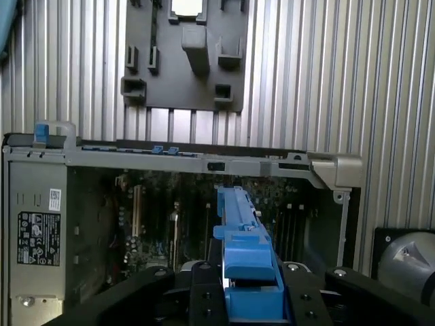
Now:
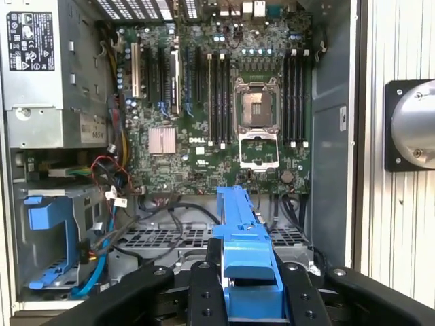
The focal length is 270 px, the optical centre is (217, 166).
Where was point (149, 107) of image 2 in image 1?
[147, 242]
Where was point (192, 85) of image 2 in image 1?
[190, 224]
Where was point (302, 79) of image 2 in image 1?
[295, 229]
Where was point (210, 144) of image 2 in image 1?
hidden
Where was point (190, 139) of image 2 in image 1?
hidden
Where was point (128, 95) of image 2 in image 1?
[128, 231]
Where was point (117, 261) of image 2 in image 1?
out of view
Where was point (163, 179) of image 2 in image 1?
hidden
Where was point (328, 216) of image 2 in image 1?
out of view
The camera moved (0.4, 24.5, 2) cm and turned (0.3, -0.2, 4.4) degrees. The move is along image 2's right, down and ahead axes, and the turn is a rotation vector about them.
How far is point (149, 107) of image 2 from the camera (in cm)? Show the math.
In image 1: (147, 242)
Lens distortion: small
Corrected for the turn = (147, 242) rotated by (-0.3, 0.2, -4.4) degrees = (154, 249)
Disparity in y = 249 − 107 = 142 px
Pixels from centre = 249 − 166 = 83 px
Depth = (focal length × move down − pixels from centre × move ahead) ÷ disparity = (270 × 24.5 − 83 × 2) ÷ 142 = (6615 − 166) ÷ 142 = 6449 ÷ 142 = 45.4 cm
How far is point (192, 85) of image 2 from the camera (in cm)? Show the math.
In image 1: (190, 224)
Lens distortion: small
Corrected for the turn = (190, 224) rotated by (-0.3, 0.2, -4.4) degrees = (196, 227)
Disparity in y = 227 − 85 = 142 px
Pixels from centre = 227 − 166 = 61 px
Depth = (focal length × move down − pixels from centre × move ahead) ÷ disparity = (270 × 24.5 − 61 × 2) ÷ 142 = (6615 − 122) ÷ 142 = 6493 ÷ 142 = 45.7 cm
